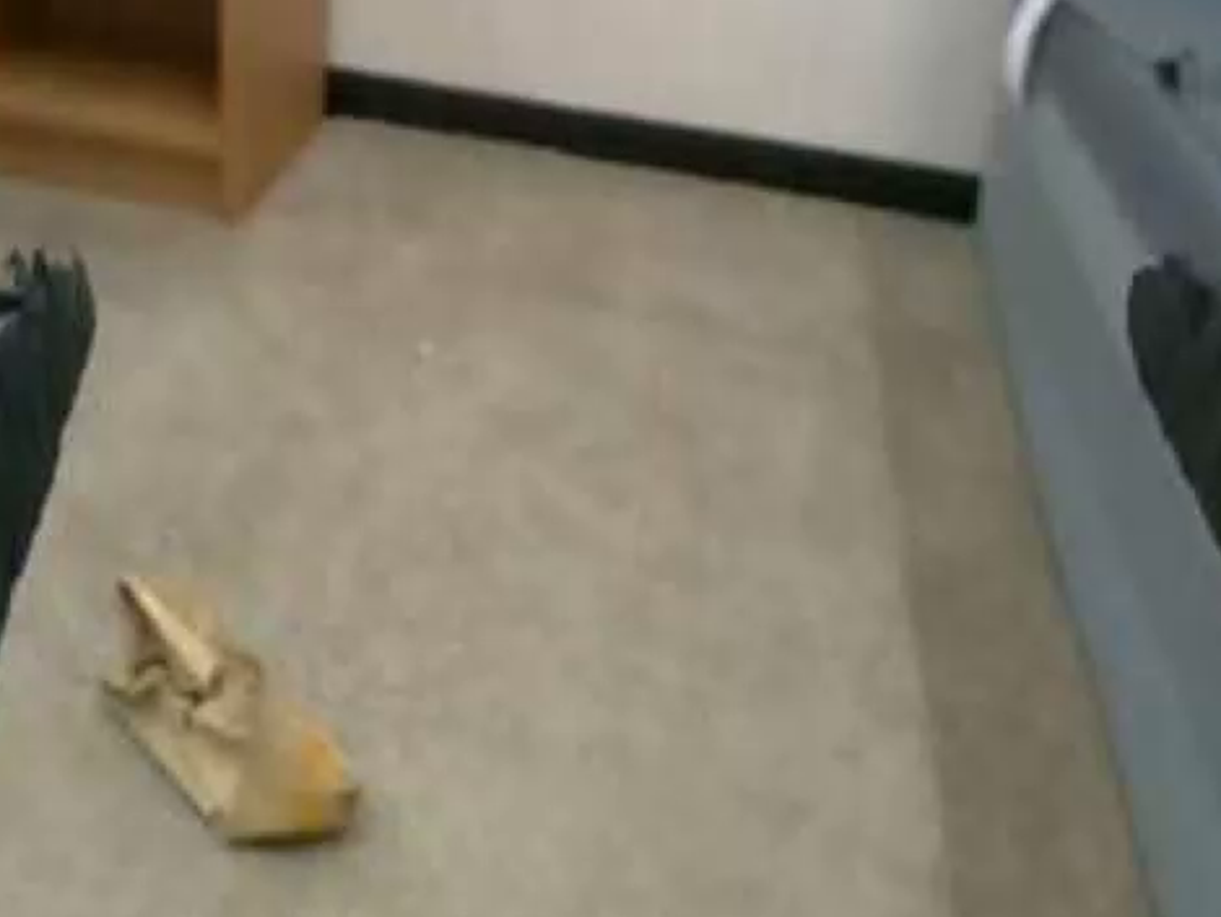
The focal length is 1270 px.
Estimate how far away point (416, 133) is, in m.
1.606
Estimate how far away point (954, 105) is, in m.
1.501
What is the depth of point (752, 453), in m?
1.092
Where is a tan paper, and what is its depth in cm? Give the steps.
Location: (219, 726)
Opposite edges: (127, 634), (328, 841)
Size in the image = sqrt((328 - 127)^2 + (841 - 634)^2) = 289 px
Real size: about 16.0 cm
Depth = focal length * real size / size in the image = 1270 * 16.0 / 289 = 70.3 cm
